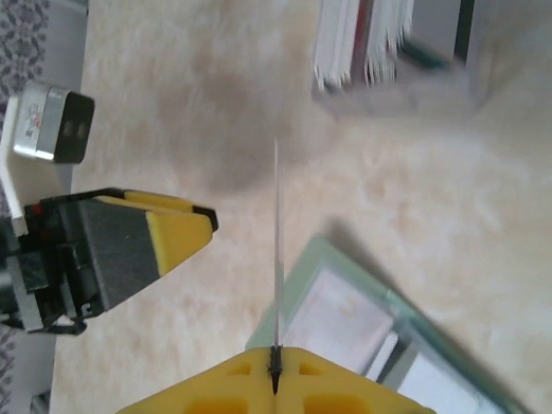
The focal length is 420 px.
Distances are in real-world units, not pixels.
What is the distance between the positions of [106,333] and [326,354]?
1.181 feet

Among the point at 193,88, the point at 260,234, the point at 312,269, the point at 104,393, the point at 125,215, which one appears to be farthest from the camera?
the point at 104,393

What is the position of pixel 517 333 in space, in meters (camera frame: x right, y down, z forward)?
(0.115, 0.060, 0.196)

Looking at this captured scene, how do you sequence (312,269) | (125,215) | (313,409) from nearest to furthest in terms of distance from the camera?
(313,409) → (125,215) → (312,269)

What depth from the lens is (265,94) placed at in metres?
0.342

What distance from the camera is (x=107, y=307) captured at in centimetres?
21.6

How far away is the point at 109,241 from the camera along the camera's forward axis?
21.3 cm

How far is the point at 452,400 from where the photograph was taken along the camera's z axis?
207 millimetres

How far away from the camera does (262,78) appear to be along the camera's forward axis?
1.139ft

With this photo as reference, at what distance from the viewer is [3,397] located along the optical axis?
0.696 meters

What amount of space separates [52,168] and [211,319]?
7.45 inches

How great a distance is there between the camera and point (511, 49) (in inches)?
8.25

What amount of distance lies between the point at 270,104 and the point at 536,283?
0.738 feet

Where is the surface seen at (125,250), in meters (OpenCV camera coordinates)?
(-0.078, 0.022, 0.214)

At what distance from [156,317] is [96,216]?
0.839 ft

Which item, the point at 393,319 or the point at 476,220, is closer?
the point at 476,220

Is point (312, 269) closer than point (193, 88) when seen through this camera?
Yes

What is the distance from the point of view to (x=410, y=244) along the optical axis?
0.787 feet

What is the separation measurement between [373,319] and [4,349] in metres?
0.704

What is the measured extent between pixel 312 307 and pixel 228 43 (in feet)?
0.821

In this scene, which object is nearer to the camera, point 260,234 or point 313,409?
point 313,409

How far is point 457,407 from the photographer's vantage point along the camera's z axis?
0.206 meters

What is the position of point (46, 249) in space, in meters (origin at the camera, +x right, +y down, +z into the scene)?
(-0.117, 0.021, 0.209)
